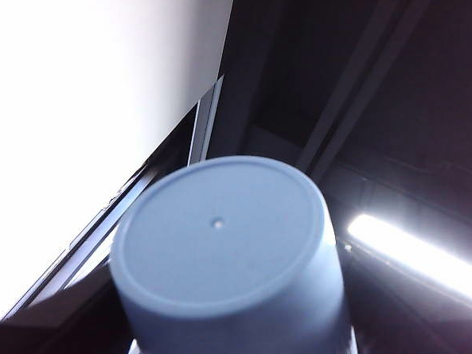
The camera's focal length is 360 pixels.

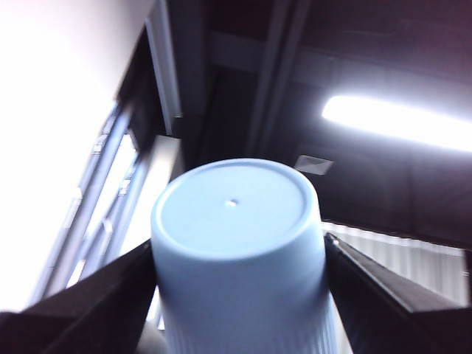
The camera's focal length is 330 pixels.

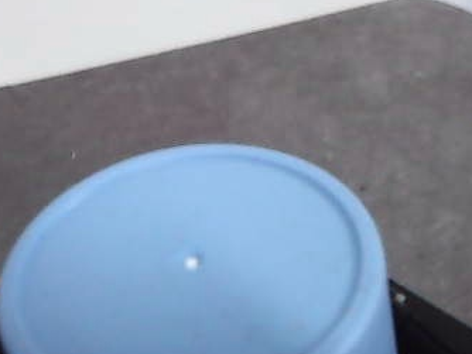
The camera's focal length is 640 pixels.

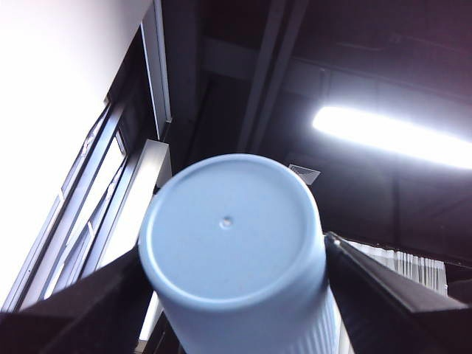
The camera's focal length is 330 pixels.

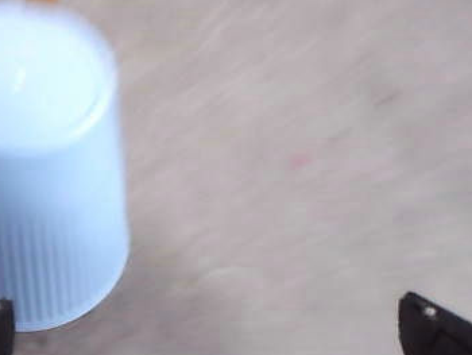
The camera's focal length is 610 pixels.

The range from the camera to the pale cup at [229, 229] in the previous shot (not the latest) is 0.10 m.
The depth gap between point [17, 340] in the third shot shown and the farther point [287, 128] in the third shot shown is 0.48 m.
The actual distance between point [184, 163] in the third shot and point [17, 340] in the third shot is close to 0.04 m.
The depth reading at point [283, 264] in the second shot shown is 0.09 m.
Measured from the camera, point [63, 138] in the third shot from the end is 0.53 m away.
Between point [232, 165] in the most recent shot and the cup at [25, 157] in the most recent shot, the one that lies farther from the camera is point [232, 165] in the most recent shot.
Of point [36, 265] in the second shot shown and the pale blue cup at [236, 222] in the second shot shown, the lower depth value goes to the pale blue cup at [236, 222] in the second shot shown.
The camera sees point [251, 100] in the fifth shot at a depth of 0.40 m.
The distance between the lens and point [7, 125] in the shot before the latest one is 1.05 m.
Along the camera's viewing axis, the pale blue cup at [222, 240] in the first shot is 0.09 m out.
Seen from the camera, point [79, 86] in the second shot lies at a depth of 1.37 m.
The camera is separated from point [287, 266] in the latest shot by 0.34 m.
